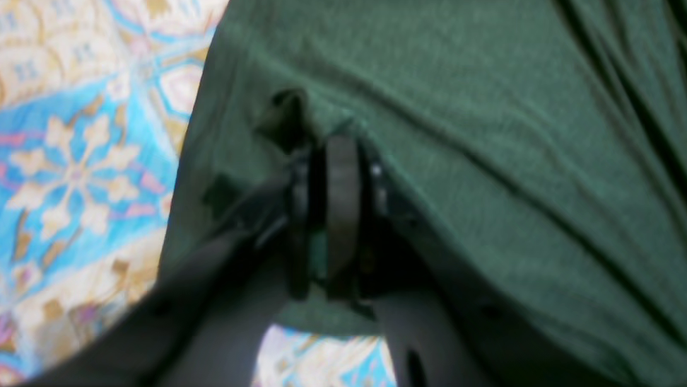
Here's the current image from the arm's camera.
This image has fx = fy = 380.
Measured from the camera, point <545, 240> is 11.0 inches away.
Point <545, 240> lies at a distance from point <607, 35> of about 8.2 inches.
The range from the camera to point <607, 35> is 13.6 inches.
